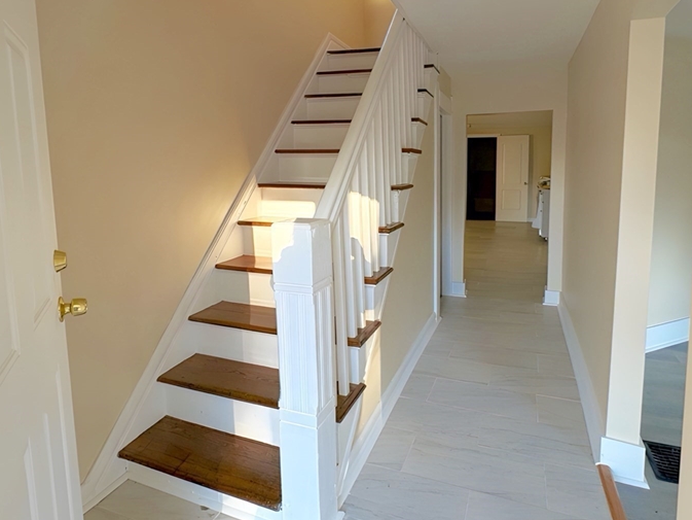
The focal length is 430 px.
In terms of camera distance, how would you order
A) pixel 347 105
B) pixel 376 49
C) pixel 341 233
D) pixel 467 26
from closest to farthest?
1. pixel 341 233
2. pixel 467 26
3. pixel 347 105
4. pixel 376 49

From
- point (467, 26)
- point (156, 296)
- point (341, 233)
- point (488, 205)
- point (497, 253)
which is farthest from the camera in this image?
point (488, 205)

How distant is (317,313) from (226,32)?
1721 millimetres

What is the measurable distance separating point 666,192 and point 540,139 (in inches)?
254

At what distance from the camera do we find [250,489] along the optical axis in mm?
1709

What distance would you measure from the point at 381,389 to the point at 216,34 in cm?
206

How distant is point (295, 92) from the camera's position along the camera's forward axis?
9.57ft

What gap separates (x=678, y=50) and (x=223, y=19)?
3.01 meters

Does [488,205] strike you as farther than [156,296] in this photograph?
Yes

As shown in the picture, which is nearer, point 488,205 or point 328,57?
point 328,57

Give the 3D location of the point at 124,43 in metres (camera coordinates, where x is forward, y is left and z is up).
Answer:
(1.68, 0.88, 0.88)

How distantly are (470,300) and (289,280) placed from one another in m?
3.24

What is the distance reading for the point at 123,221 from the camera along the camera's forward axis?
1786mm

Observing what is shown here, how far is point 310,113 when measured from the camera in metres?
2.94

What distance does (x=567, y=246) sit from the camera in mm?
3462

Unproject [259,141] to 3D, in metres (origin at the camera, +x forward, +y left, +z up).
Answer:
(2.59, 0.52, 0.75)

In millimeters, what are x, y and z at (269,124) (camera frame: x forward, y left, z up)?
(2674, 475, 885)

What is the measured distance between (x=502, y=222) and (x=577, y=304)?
22.7ft

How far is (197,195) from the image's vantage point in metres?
2.18

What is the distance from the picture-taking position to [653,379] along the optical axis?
9.13 ft

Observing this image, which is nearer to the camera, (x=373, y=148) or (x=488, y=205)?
(x=373, y=148)

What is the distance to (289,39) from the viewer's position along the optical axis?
2819 millimetres

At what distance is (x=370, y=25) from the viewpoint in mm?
4315
